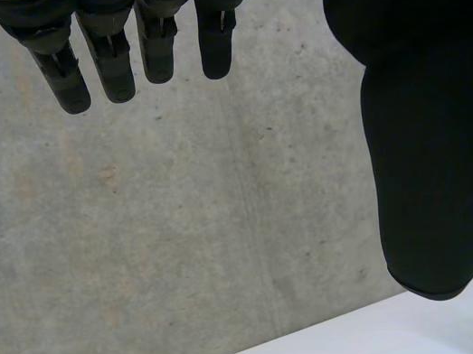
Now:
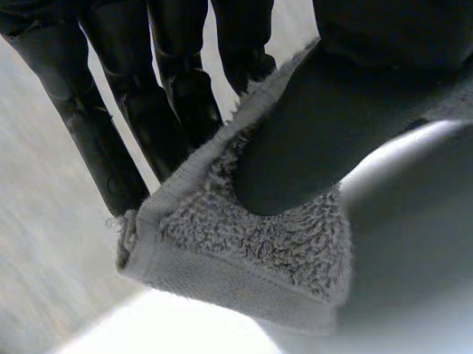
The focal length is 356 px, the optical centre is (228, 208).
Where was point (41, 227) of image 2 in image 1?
[53, 320]
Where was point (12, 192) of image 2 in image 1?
[40, 288]
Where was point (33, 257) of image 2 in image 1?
[38, 343]
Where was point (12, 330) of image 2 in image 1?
out of view
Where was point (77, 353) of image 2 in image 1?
out of view
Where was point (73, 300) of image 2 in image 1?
out of view
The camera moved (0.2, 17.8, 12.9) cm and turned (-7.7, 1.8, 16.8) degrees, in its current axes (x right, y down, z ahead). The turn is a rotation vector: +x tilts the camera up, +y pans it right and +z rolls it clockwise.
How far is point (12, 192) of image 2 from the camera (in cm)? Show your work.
Same point in image 1: (40, 288)
Lens distortion: small
Corrected for the turn = (40, 288) rotated by (7.7, -1.8, -16.8) degrees = (56, 292)
Parallax in y = 292 - 192 = 100 px
Pixels from centre = 292 - 208 = 84 px
Depth = (focal length · move down - pixels from centre · move ahead) / parallax = (356 · 17.8 - 84 · 12.9) / 100 = (6336.8 - 1083.6) / 100 = 5253.2 / 100 = 52.5 cm
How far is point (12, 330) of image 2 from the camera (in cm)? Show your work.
Same point in image 1: out of view, so can't triangulate
Estimated depth ≈ 53.8 cm
